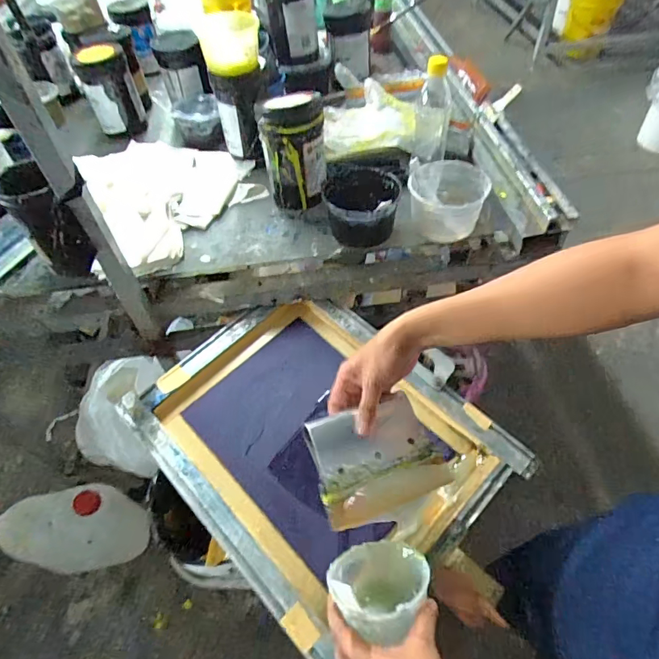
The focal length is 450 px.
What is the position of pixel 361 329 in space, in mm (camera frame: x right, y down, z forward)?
(56, 0, 782)

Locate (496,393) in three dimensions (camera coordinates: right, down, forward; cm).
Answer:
(67.0, 25.8, 179.8)

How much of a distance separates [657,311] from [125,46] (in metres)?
1.317

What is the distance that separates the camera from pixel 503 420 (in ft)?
5.839

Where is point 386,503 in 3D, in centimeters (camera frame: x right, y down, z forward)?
(6.3, 19.5, 50.4)

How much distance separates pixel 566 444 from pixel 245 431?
1457mm

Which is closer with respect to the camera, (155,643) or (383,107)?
(383,107)

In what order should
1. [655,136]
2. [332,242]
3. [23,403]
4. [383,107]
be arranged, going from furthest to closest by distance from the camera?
[655,136], [23,403], [383,107], [332,242]

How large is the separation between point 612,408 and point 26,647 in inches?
78.30

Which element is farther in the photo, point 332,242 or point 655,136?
point 655,136

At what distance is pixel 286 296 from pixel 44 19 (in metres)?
1.048

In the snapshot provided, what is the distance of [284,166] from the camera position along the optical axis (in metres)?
0.786

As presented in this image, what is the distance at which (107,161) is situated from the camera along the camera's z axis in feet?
3.044

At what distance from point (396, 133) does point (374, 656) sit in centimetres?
86.3

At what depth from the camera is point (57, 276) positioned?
2.568ft

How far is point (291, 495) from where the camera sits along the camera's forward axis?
0.689 metres

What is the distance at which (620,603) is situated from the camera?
0.291 m

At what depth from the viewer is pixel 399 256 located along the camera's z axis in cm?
78.0

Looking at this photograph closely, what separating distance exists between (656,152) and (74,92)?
8.053 feet

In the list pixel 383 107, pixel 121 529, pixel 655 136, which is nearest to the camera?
pixel 383 107

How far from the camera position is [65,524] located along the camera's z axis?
1.056m

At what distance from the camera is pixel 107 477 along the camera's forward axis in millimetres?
1323
